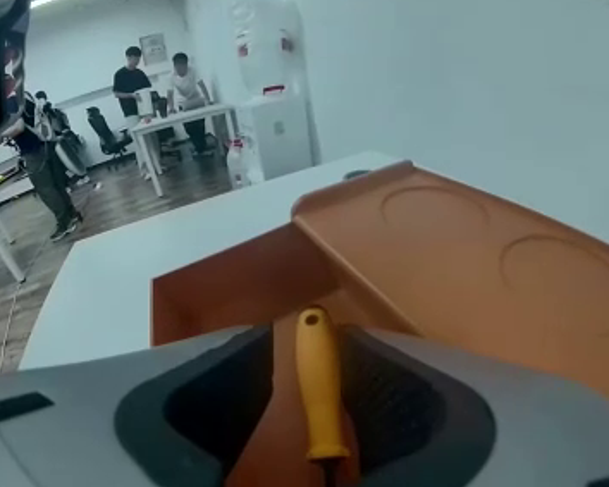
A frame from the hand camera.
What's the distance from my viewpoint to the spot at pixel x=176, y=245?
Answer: 0.341 metres
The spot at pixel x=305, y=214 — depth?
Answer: 0.207 metres
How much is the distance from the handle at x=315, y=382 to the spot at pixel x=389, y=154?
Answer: 0.829 metres
